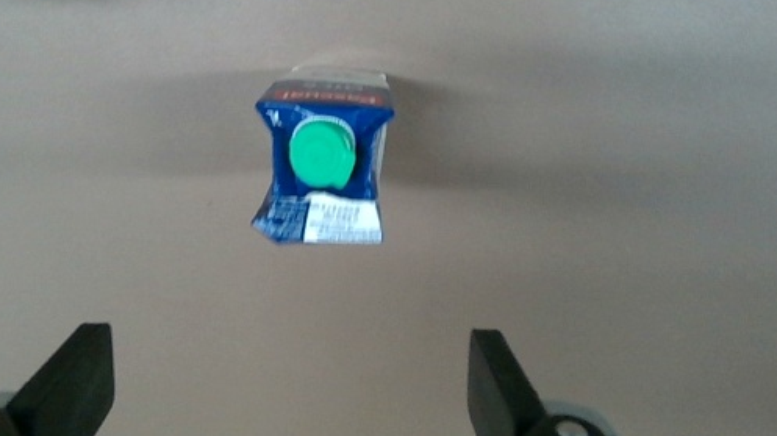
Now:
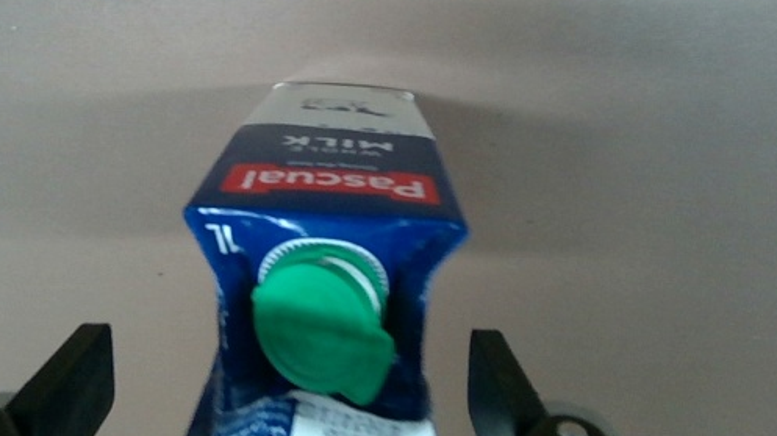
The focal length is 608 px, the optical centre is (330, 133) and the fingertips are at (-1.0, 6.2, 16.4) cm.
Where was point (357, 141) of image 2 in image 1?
[343, 85]
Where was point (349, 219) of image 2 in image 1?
[337, 109]
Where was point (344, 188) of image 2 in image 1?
[334, 99]
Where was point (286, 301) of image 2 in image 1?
[305, 143]
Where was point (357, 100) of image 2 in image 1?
[346, 72]
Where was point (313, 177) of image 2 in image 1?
[318, 94]
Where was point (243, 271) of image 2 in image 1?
[283, 135]
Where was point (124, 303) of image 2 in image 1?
[184, 225]
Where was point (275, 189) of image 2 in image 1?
[299, 99]
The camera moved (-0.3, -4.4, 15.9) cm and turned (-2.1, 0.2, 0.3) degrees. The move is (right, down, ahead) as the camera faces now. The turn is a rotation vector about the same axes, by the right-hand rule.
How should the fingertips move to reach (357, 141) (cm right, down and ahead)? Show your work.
In image 1: (343, 85)
Lens distortion: small
Without the rotation = (343, 85) rotated by (2.1, -0.2, -0.3) degrees = (341, 62)
Parallax in y = 62 − 141 = -79 px
Pixels from centre = 62 − 133 = -71 px
Depth = (focal length × move down − pixels from centre × move ahead) ÷ parallax = (608 × (-4.4) − (-71) × 15.9) ÷ (-79) = (-2675.2 − (-1128.9)) ÷ (-79) = -1546.3 ÷ (-79) = 19.6 cm
Right of the camera = (x − centre x) × depth ÷ focal length = (357 − 330) × 19.6 ÷ 608 = 0.9 cm
Down from the camera = (y − centre y) × depth ÷ focal length = (141 − 133) × 19.6 ÷ 608 = 0.3 cm
From the fingertips = (right, down, depth) − fingertips = (0.9, 0.3, 19.6) − (-1.0, 6.2, 16.4) = (1.9, -5.9, 3.2) cm
Between the fingers? no
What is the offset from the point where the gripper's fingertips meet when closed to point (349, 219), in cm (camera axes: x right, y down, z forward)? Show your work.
In image 1: (337, 109)
Lens distortion: small
Without the rotation = (337, 109) rotated by (2.1, -0.2, -0.3) degrees = (335, 87)
Parallax in y = 87 − 219 = -132 px
Pixels from centre = 87 − 133 = -46 px
Depth = (focal length × move down − pixels from centre × move ahead) ÷ parallax = (608 × (-4.4) − (-46) × 15.9) ÷ (-132) = (-2675.2 − (-731.4)) ÷ (-132) = -1943.8 ÷ (-132) = 14.7 cm
Right of the camera = (x − centre x) × depth ÷ focal length = (349 − 330) × 14.7 ÷ 608 = 0.5 cm
Down from the camera = (y − centre y) × depth ÷ focal length = (219 − 133) × 14.7 ÷ 608 = 2.1 cm
From the fingertips = (right, down, depth) − fingertips = (0.5, 2.1, 14.7) − (-1.0, 6.2, 16.4) = (1.5, -4.1, -1.7) cm
Between the fingers? no
